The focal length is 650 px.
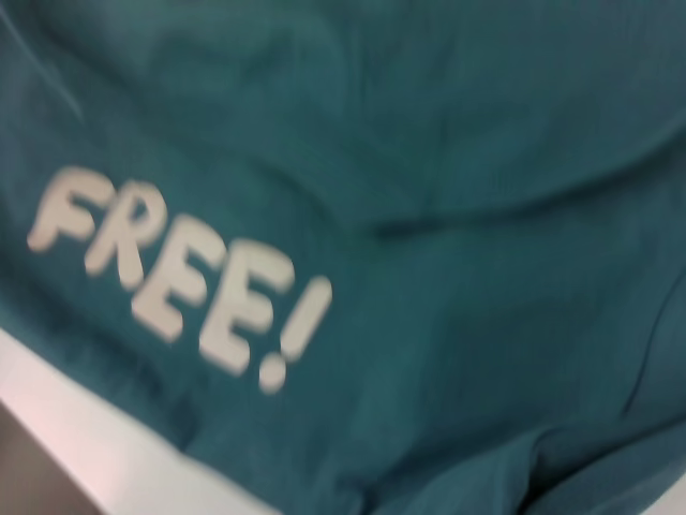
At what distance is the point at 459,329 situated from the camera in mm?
264

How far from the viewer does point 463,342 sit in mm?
263

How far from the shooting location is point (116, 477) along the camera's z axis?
0.32 m

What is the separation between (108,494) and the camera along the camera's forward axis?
31.8cm
